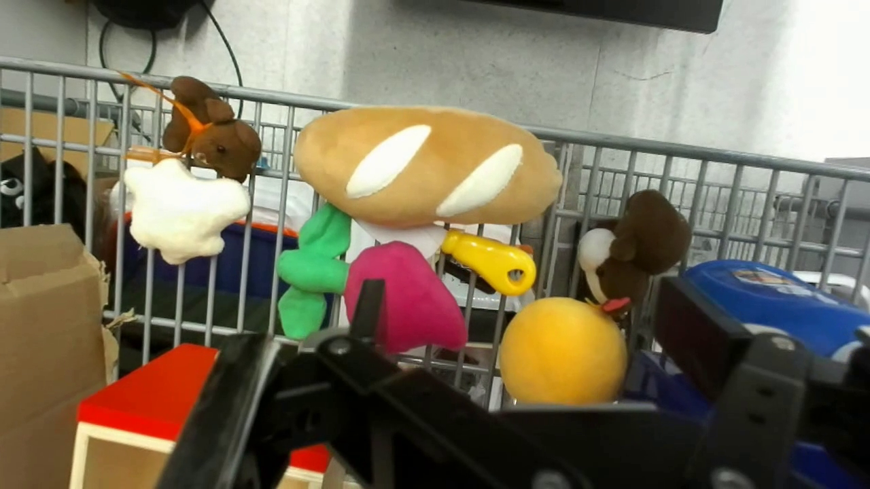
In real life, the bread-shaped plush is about 13.8 cm long.
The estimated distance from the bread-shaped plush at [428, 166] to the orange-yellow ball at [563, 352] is 11.5 cm.
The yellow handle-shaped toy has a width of 2.3 cm.
